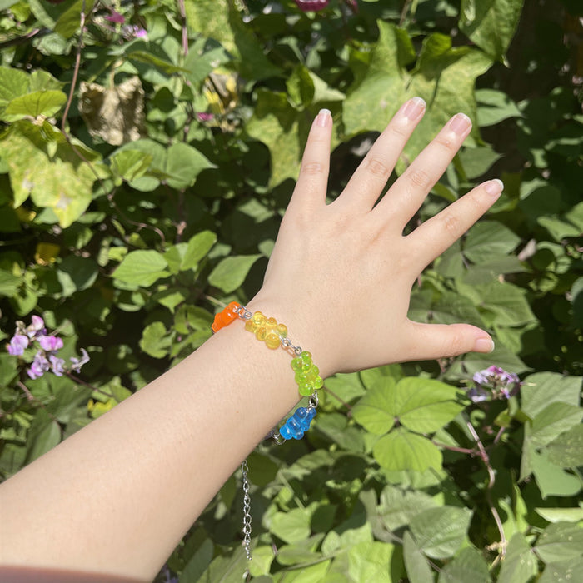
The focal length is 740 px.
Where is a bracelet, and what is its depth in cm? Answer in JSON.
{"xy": [301, 376], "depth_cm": 38.3}
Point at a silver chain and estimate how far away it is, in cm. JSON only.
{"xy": [246, 511], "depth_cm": 43.9}
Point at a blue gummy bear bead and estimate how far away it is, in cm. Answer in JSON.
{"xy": [297, 423], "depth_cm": 41.4}
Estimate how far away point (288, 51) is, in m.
0.599
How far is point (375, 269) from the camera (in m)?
0.419
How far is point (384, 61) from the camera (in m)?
0.495
